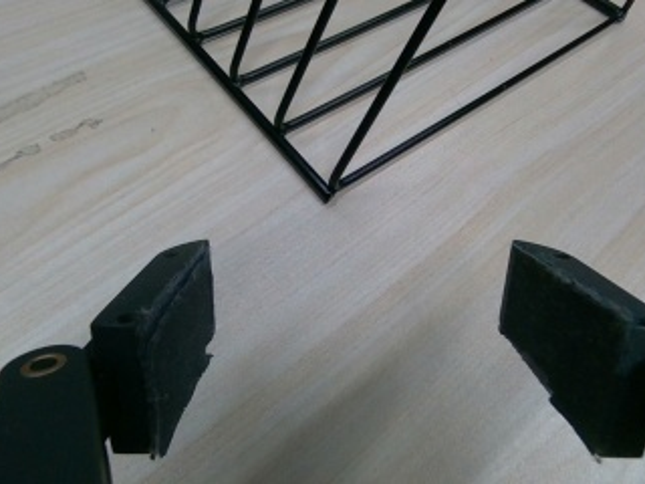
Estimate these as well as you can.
Is the surface at 464,103 less than 5 in away from where the picture was taken?
Options: Yes | No
Answer: No
Estimate the distance that separates the surface at 345,370 and the surface at 474,325.
Options: 0.9 in | 1.8 in | 3.5 in
Answer: 1.8 in
Does the surface at 631,323 lie beyond 1 in of the camera?
Options: Yes | No
Answer: Yes
Check whether the distance from the camera to the surface at 345,370 is below 3.6 in.
Options: Yes | No
Answer: No
Depth estimate for the surface at 224,384, please.
Options: 5.0 in | 2.3 in | 10.9 in
Answer: 5.0 in
what is distance between the surface at 621,49 and the surface at 506,454
Options: 8.0 in | 33.2 in | 16.3 in
Answer: 8.0 in
